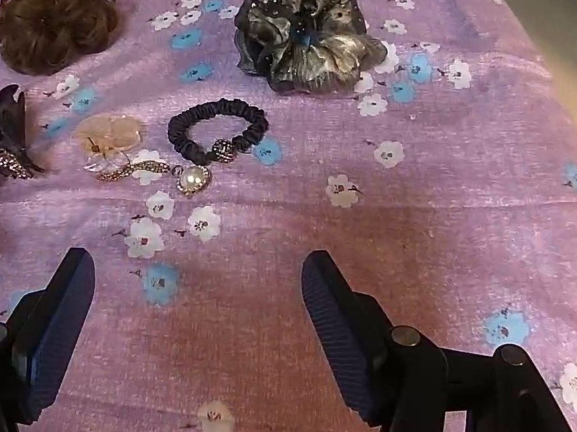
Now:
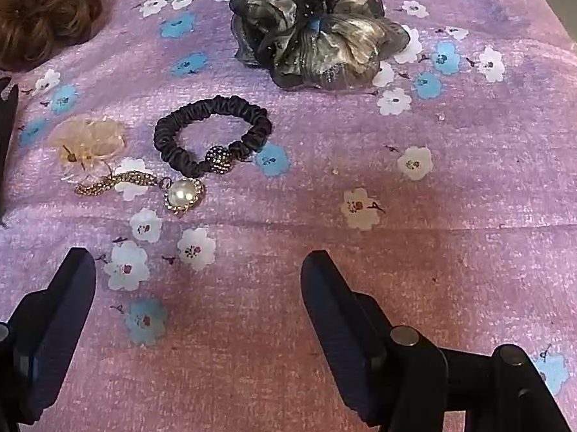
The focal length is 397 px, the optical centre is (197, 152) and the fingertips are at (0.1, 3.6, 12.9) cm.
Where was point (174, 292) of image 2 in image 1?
[185, 258]
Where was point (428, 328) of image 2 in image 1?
[401, 288]
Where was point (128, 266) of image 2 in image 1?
[144, 239]
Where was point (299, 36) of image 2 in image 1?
[292, 49]
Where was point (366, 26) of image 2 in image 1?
[349, 41]
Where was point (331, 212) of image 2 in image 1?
[317, 193]
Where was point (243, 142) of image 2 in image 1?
[243, 136]
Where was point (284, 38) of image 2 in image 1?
[279, 50]
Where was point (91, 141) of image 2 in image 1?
[112, 135]
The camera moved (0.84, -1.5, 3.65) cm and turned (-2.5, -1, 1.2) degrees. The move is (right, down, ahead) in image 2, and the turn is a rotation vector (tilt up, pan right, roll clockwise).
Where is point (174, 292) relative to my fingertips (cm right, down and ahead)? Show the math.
Same point in image 1: (185, 258)
Lens distortion: small
Corrected for the turn = (185, 258) rotated by (2.5, 1, -1.2) degrees = (194, 240)
Disparity in y = 240 - 292 = -52 px
Pixels from centre = 240 - 152 = 88 px
Depth = (focal length × move down - pixels from centre × move ahead) / disparity = (397 × (-1.5) - 88 × 3.65) / (-52) = (-595.5 - 321.2) / (-52) = -916.7 / (-52) = 17.6 cm
Right of the camera ≈ -1.0 cm
Down from the camera ≈ 6.5 cm
Offset = (right, down, depth) - fingertips = (-1.0, 6.5, 17.6) - (0.1, 3.6, 12.9) = (-1.1, 2.9, 4.7) cm
Is that point where the fingertips would close? no
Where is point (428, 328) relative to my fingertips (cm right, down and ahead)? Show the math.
Same point in image 1: (401, 288)
Lens distortion: too large to triangulate
Depth ≈ 12.6 cm
Right of the camera ≈ 9.2 cm
Down from the camera ≈ 7.0 cm
Offset = (right, down, depth) - fingertips = (9.2, 7.0, 12.6) - (0.1, 3.6, 12.9) = (9.1, 3.4, -0.3) cm
Is that point where the fingertips would close? no
